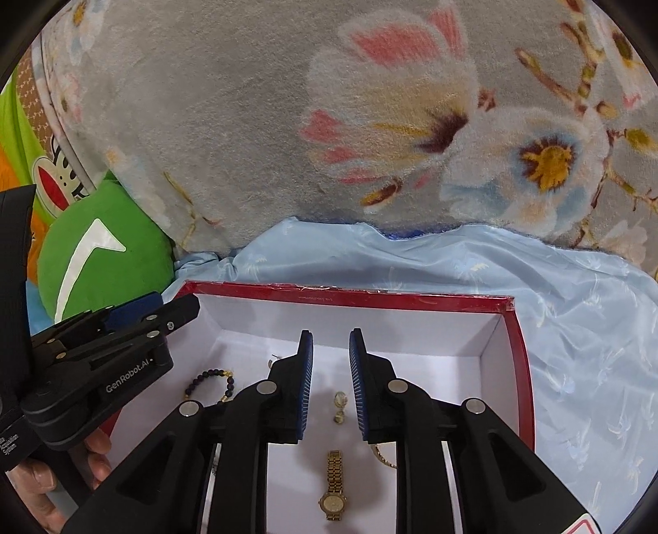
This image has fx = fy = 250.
What distance is the gold watch @ <334, 485> from the camera at? (in inches)
6.1 inches.
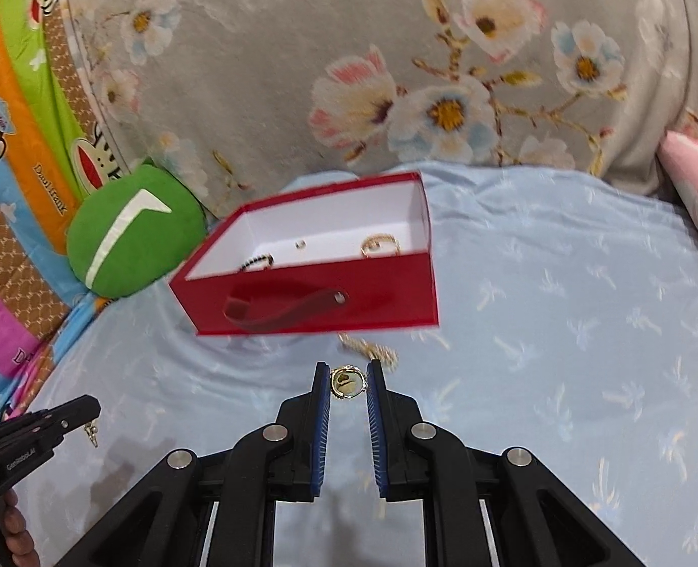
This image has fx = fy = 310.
What distance is the spot at <84, 244> from the camera at? (in inches)
20.5 inches.
